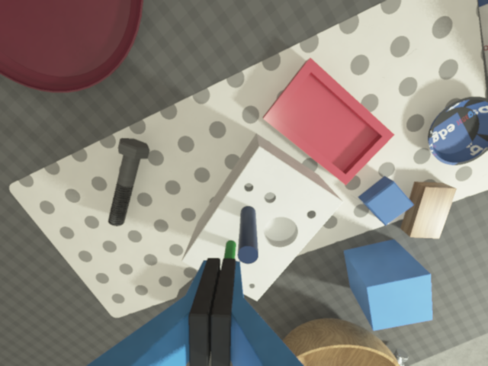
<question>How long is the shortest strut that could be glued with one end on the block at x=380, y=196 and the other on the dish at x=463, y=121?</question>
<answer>40 mm</answer>
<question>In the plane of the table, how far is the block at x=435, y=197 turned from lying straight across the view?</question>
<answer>88°</answer>
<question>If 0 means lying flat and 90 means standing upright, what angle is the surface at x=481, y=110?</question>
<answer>56°</answer>
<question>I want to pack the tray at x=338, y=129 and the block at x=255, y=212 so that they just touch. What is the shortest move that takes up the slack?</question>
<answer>9 mm</answer>
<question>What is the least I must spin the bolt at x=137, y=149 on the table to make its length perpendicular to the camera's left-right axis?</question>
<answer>19°</answer>
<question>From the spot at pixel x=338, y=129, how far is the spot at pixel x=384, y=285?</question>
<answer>149 mm</answer>
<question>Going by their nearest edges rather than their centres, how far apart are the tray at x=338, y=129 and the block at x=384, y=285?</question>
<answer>86 mm</answer>
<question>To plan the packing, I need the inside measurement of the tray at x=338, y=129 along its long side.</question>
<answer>86 mm</answer>
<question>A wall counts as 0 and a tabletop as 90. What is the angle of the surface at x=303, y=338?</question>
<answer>10°</answer>
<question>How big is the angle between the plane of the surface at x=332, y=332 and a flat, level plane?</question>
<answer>80°</answer>
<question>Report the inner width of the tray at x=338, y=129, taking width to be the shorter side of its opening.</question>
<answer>45 mm</answer>
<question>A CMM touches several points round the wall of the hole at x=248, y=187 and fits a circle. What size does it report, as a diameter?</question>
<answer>7 mm</answer>
